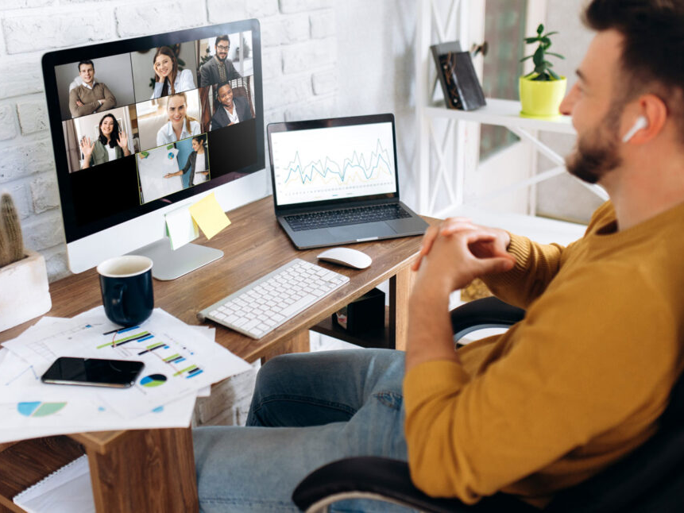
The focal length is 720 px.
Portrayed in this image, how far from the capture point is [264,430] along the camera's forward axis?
1.22 meters

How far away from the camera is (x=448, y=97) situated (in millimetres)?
2382

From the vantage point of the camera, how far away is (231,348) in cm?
121

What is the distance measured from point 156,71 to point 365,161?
62 cm

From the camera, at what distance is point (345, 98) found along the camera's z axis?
2.18 m

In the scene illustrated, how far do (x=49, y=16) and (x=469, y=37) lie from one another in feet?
6.32

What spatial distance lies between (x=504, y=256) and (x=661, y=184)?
0.31 metres

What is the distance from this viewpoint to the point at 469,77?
2.42m

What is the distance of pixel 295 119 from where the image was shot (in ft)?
6.62

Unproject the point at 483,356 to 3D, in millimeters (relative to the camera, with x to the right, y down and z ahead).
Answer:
(232, 164, 1185)

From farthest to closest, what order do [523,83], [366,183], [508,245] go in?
[523,83] → [366,183] → [508,245]

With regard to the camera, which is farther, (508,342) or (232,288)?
(232,288)

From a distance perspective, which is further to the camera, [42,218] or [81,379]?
[42,218]

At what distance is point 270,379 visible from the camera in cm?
147

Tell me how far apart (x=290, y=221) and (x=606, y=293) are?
38.7 inches

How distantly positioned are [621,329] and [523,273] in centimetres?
46

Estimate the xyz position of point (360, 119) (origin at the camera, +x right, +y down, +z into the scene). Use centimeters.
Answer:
(5, -34, 181)

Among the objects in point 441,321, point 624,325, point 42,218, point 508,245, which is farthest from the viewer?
point 42,218

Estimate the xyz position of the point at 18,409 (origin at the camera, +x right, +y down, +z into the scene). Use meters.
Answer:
(-0.46, 0.22, 1.03)

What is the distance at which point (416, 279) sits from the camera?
1103mm

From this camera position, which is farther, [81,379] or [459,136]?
[459,136]

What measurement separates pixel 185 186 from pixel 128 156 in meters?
0.17

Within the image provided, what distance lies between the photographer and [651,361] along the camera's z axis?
84cm
